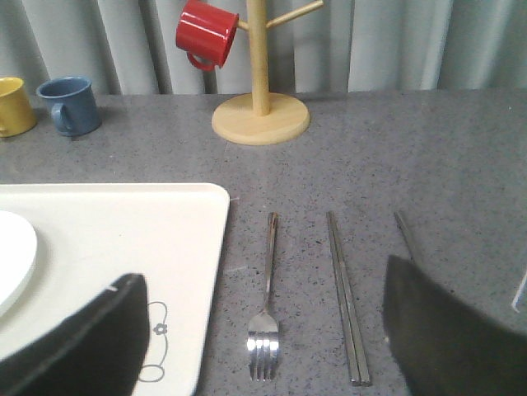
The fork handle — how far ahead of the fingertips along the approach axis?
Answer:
30.5 centimeters
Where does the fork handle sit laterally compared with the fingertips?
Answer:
right: 0.9 centimeters
